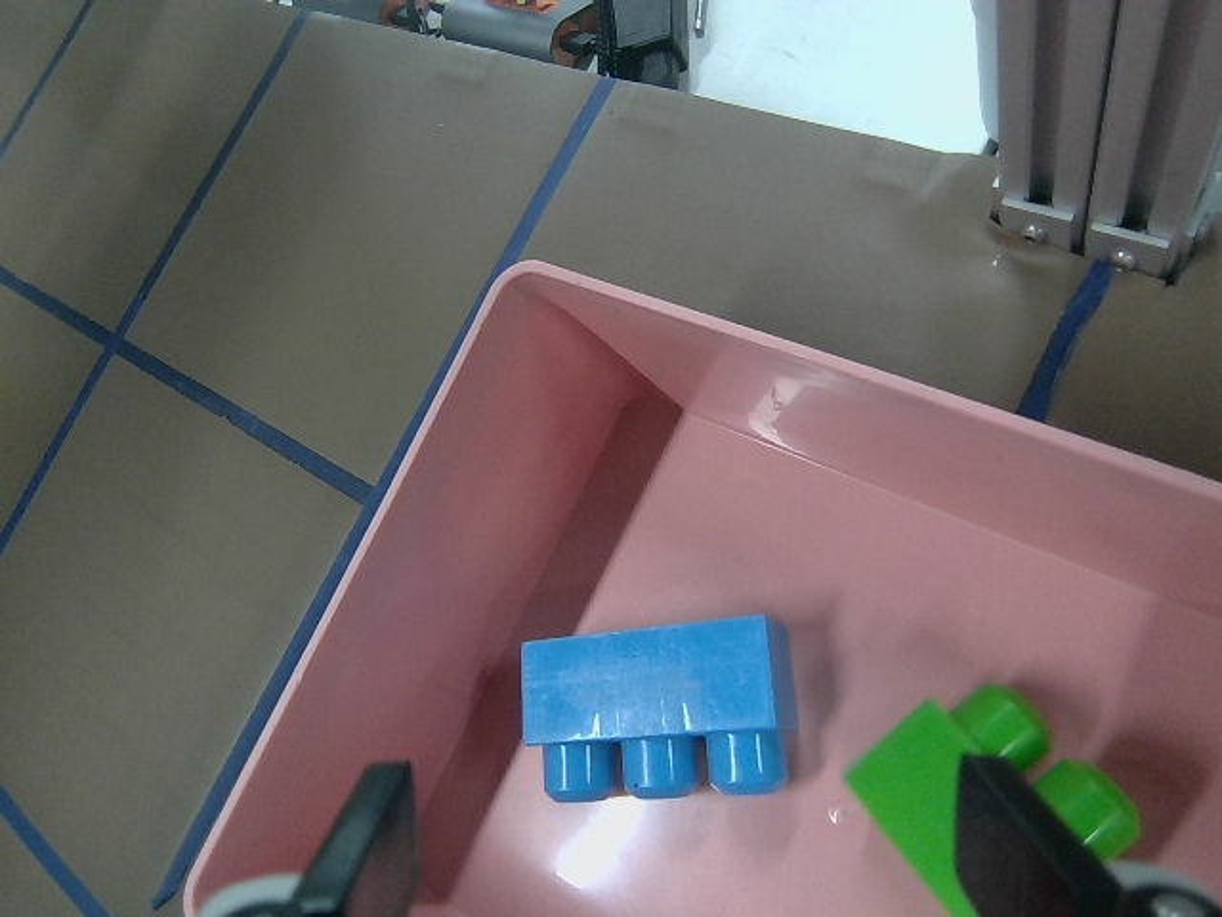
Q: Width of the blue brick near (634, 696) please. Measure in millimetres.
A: 58
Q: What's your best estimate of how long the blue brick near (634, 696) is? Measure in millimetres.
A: 98
